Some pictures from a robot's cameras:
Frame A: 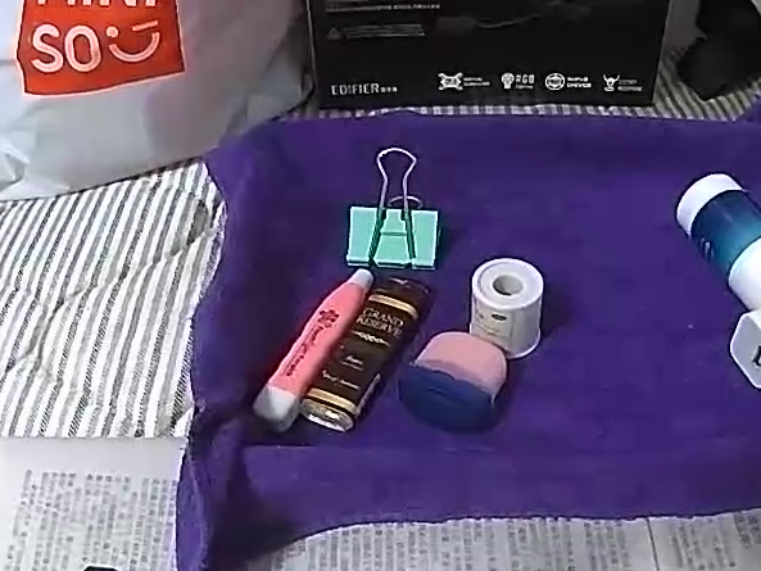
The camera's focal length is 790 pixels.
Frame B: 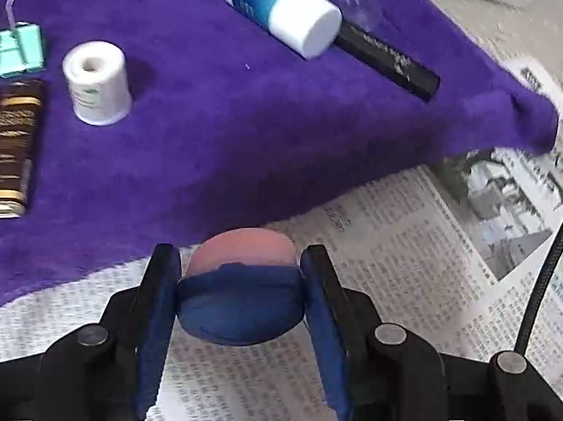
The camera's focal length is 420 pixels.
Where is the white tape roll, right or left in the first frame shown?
Right
